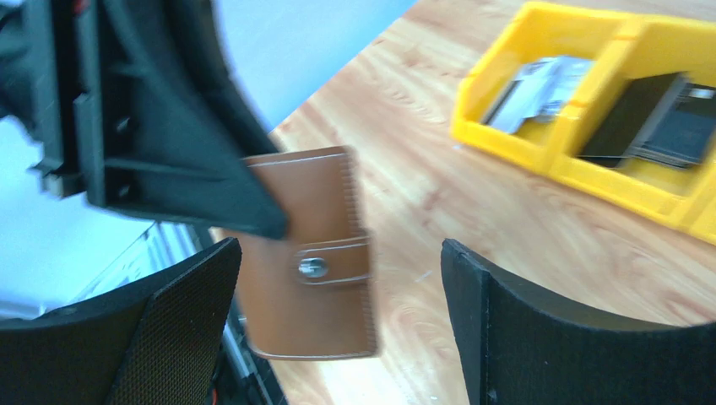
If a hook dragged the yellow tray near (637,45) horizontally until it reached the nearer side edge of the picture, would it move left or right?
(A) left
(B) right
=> (B)
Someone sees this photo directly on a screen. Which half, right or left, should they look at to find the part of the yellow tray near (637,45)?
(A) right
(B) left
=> (A)
